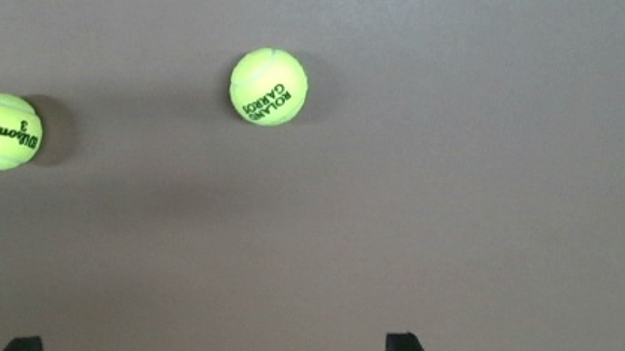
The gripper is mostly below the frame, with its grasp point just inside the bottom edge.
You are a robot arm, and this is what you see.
Input: Exercise: find the lateral displacement from the fingertips to the yellow-green tennis ball seen at x=2, y=131.
1) right: 20.2 cm 2) left: 20.2 cm
Output: 2)
Input: How far must the jaws travel forward to reach the level of the yellow-green tennis ball seen at x=2, y=131?
1) 68.5 cm 2) 34.0 cm 3) 278.5 cm 4) 138.1 cm
Output: 2)
Input: Which way in the onboard image, up or down, gets the tool pointing at the yellow-green tennis ball seen at x=2, y=131?
1) down 2) up
Output: 2)
